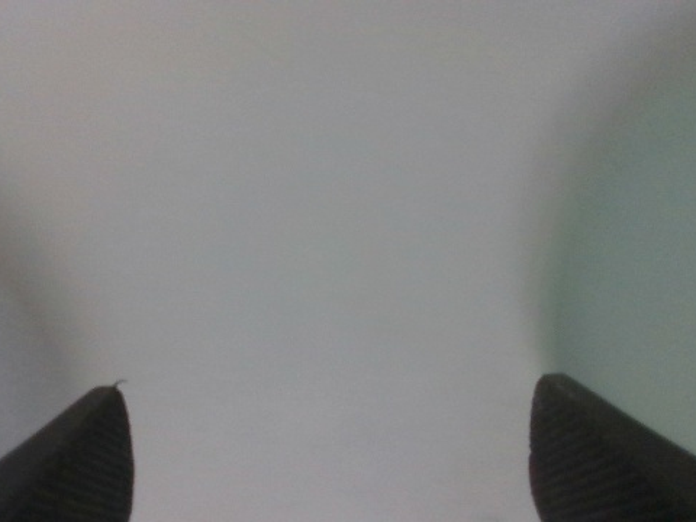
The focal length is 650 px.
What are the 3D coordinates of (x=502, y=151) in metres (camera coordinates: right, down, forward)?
(0.056, -0.040, 0.240)

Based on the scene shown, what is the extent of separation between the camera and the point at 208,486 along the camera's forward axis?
0.247 m

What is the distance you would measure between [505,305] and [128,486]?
0.166m

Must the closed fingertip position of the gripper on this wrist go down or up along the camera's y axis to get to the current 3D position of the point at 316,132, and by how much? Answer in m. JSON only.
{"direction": "up", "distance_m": 0.075}

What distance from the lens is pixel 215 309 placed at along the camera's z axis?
23.8cm

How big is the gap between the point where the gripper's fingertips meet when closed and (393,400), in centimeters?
13.4

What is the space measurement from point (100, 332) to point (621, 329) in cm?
19.2

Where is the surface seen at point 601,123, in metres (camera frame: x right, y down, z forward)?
(0.090, -0.049, 0.241)

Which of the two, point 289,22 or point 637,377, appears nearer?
point 289,22

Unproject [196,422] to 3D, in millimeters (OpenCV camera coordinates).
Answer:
(-57, 61, 243)

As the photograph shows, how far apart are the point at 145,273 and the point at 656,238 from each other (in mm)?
186

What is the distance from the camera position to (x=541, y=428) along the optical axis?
0.374ft

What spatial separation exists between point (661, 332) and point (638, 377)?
1.9cm

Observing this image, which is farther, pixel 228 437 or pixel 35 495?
pixel 228 437

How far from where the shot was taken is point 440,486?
25.5 cm

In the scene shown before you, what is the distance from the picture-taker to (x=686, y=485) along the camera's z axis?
0.080 meters

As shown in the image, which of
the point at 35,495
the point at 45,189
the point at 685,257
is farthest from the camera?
the point at 685,257

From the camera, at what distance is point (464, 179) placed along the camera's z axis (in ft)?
0.790

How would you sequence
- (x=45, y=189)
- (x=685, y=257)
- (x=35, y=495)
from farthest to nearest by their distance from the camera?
(x=685, y=257)
(x=45, y=189)
(x=35, y=495)

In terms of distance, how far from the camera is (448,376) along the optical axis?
24.9 cm

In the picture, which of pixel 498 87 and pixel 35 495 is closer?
pixel 35 495

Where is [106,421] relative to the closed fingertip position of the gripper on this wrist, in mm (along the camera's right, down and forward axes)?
(-36, -4, -16)

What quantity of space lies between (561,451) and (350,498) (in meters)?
0.163

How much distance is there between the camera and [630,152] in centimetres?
24.2

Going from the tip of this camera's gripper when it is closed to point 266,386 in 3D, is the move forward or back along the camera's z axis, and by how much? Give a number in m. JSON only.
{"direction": "forward", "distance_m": 0.125}

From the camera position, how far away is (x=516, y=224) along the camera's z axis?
0.798 ft

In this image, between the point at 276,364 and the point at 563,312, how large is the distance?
0.355 ft
